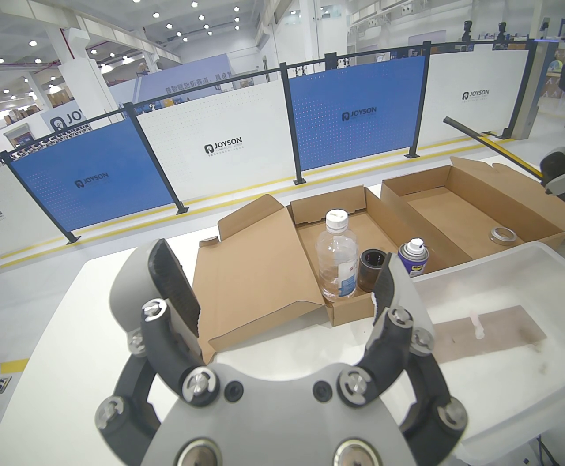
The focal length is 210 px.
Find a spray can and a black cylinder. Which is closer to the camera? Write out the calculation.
Spray can: pixel (413, 257), depth: about 32.3 cm
Black cylinder: pixel (370, 275), depth: about 36.6 cm
Compare the depths: 32.3 < 36.6
Closer to the camera: spray can
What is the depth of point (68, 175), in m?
2.100
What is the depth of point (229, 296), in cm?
42.7
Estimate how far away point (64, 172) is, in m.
2.074
